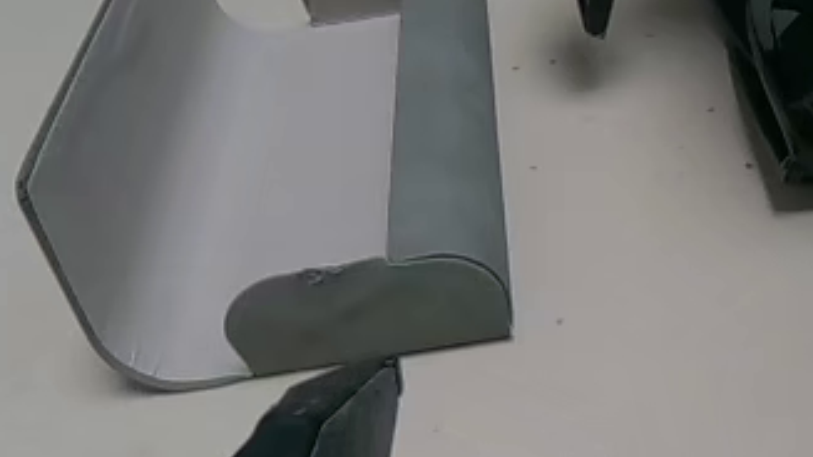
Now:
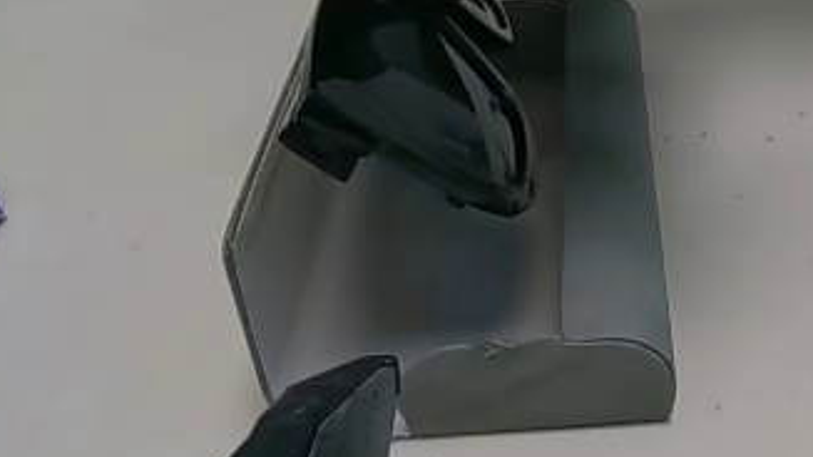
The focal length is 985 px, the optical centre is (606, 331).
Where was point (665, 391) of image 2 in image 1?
[502, 309]
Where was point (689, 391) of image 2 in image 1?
[524, 307]
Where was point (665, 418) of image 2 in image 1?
[504, 336]
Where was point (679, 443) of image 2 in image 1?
[521, 362]
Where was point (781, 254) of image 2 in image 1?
[624, 170]
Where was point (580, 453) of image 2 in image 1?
[420, 376]
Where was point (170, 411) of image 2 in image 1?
[3, 373]
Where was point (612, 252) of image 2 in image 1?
[440, 173]
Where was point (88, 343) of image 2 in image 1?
out of view
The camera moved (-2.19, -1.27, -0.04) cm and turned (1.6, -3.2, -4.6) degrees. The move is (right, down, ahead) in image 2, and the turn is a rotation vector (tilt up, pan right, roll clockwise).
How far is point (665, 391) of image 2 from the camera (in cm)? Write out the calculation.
Same point in image 1: (502, 309)
Lens distortion: small
Without the rotation = (502, 309) rotated by (-1.6, 3.2, 4.6) degrees = (558, 330)
Disparity in x = 558 − 665 = -107 px
Pixels from centre = 558 − 606 = -48 px
Depth = (focal length × move right − pixels from centre × move ahead) ÷ disparity = (985 × (-2.19) − (-48) × (-0.04)) ÷ (-107) = (-2157.15 − 1.92) ÷ (-107) = -2159.07 ÷ (-107) = 20.2 cm
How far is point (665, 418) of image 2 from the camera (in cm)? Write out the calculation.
Same point in image 1: (504, 336)
Lens distortion: small
Without the rotation = (504, 336) rotated by (-1.6, 3.2, 4.6) degrees = (558, 357)
Disparity in x = 558 − 665 = -107 px
Pixels from centre = 558 − 606 = -48 px
Depth = (focal length × move right − pixels from centre × move ahead) ÷ disparity = (985 × (-2.19) − (-48) × (-0.04)) ÷ (-107) = (-2157.15 − 1.92) ÷ (-107) = -2159.07 ÷ (-107) = 20.2 cm
